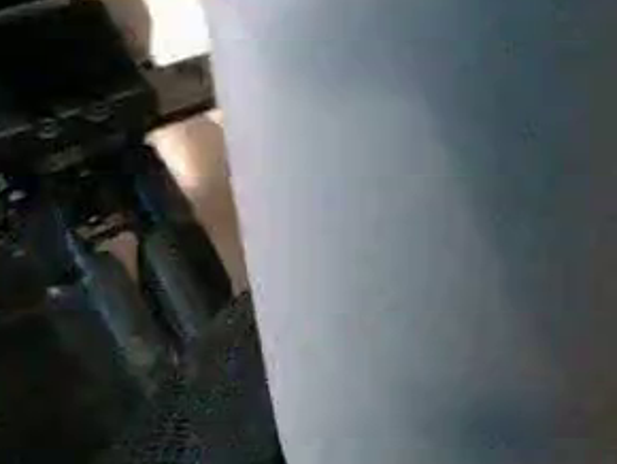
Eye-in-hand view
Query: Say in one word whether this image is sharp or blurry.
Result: Blurry
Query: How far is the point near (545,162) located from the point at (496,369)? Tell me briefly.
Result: About 0.6 inches.
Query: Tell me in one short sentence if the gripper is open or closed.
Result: It isn't clear from this view whether the gripper is open or closed.
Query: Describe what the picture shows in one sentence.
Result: A large, smooth, pale grey-blue surface fills the right side of a blurry close-up, with dark mechanical-looking parts on the left in front of a bright, warm-toned background.
